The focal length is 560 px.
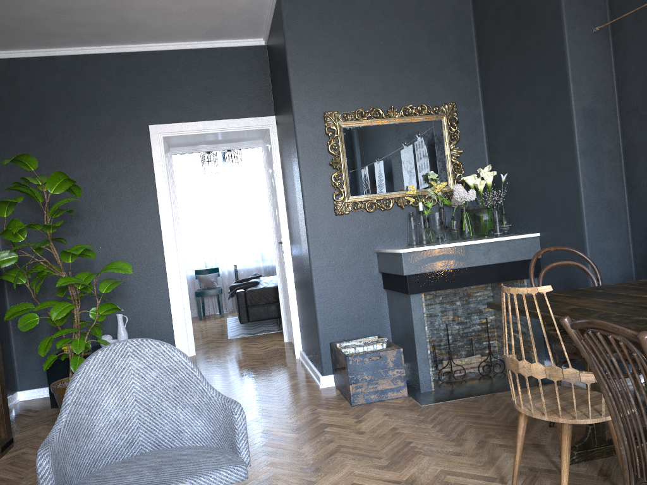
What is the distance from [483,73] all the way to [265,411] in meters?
2.99

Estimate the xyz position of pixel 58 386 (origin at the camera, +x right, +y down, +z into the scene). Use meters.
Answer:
(-1.86, 0.95, 3.94)

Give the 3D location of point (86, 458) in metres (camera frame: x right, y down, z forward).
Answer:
(-0.80, 0.70, 1.89)

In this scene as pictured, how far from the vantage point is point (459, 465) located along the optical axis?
2561mm

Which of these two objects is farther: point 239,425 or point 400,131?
point 400,131

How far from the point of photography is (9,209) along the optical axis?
3.88m

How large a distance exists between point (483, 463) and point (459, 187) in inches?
77.5

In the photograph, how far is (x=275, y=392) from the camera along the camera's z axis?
4.17 m

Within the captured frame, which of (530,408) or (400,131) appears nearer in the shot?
(530,408)

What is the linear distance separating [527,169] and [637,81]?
0.88 metres

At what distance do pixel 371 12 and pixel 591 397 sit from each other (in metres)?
3.21

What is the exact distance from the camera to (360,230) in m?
4.22

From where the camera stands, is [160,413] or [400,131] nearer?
[160,413]

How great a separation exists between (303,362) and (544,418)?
3.15 metres

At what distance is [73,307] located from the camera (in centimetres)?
377

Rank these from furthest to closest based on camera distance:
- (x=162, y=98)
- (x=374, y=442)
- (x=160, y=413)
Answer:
(x=162, y=98)
(x=374, y=442)
(x=160, y=413)

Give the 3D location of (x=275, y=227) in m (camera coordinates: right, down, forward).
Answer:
(-0.52, -0.27, 6.14)

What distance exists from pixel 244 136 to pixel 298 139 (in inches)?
69.6

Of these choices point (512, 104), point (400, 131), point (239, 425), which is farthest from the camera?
point (400, 131)

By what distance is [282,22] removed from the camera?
4.13 meters

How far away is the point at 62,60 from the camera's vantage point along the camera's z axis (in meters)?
4.90

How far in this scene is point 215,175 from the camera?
9583mm

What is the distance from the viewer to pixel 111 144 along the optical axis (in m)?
4.98
